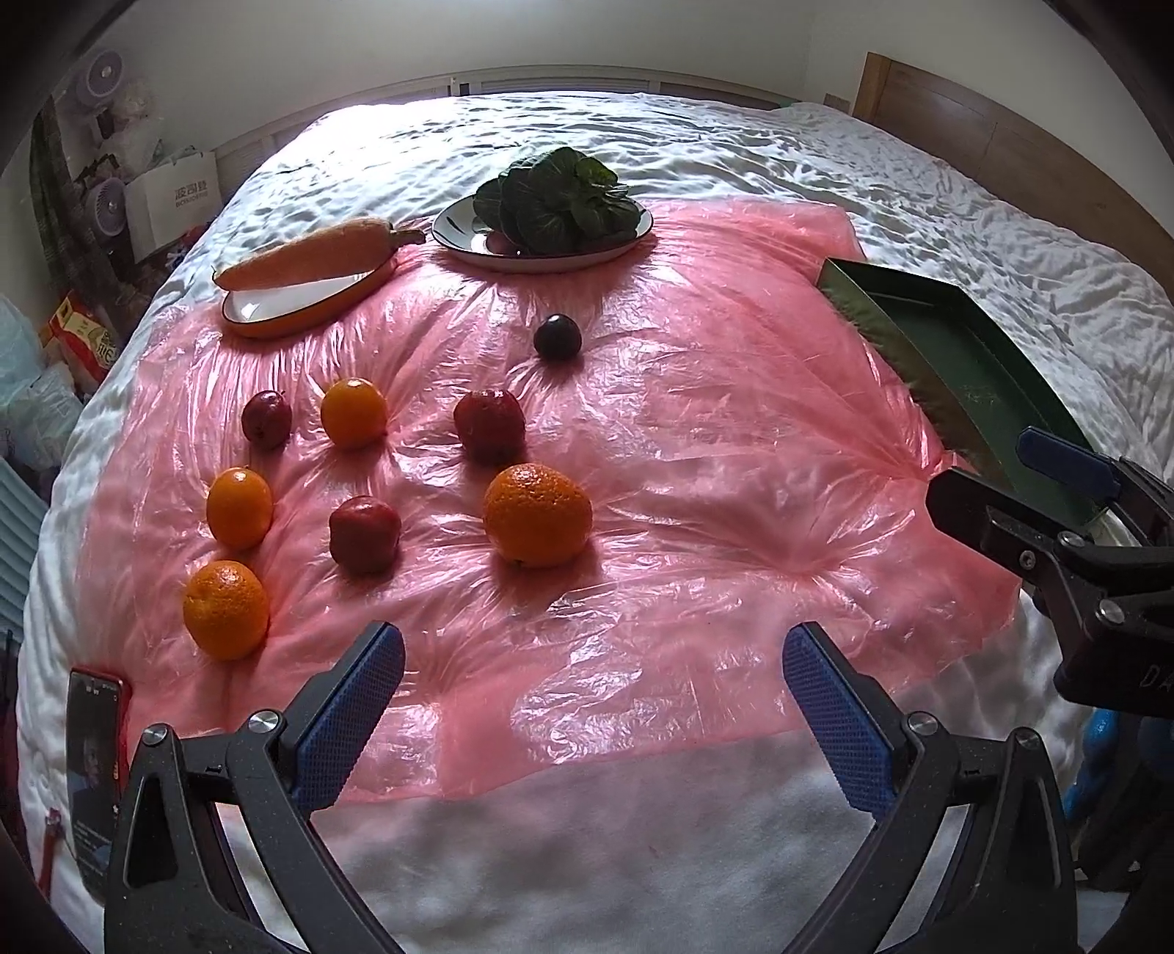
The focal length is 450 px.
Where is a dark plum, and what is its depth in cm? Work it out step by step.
Location: (558, 335)
Edges: (534, 346), (581, 331)
Size in pixels = √((581 - 534)² + (346 - 331)²) = 49 px
Real size ≈ 2.8 cm
Distance = focal length × real size / size in pixels = 450 × 2.8 / 49 = 25.7 cm
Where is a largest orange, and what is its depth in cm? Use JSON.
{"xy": [537, 515], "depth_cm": 16.5}
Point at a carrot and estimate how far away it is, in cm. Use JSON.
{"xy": [308, 255], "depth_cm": 27.4}
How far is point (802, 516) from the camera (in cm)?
18.4
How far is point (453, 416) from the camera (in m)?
0.223
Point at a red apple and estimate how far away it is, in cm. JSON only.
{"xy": [365, 533], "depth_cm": 16.7}
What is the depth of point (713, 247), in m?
0.333
